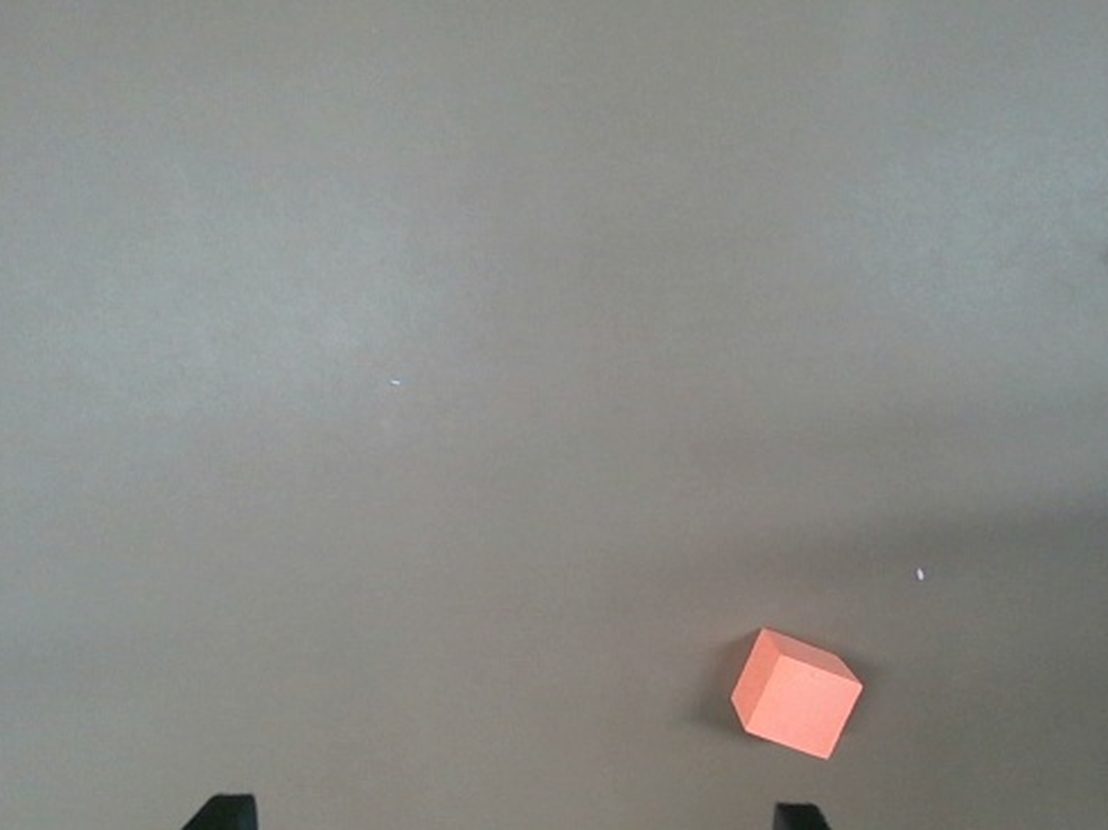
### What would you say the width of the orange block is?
8.2 cm

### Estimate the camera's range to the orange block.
59.1 cm

